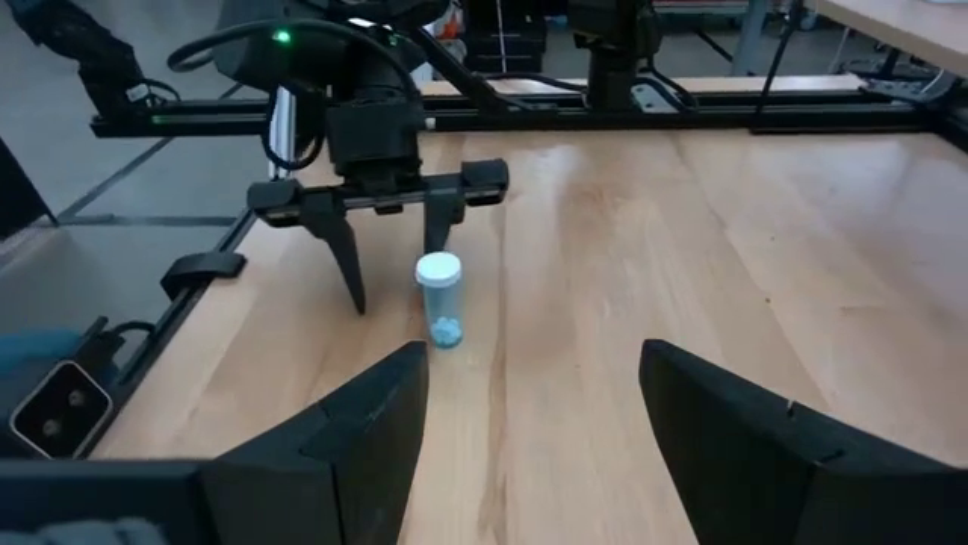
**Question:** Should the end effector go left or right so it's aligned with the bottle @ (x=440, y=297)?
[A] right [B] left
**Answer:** [B]

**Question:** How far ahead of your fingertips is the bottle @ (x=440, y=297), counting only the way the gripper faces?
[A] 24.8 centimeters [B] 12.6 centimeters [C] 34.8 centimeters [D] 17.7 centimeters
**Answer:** [D]

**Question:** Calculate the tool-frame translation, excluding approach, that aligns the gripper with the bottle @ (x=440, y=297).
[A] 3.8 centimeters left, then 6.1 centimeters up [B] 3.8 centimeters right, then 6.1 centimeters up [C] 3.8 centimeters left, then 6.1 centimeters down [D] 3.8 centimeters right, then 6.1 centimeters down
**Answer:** [C]

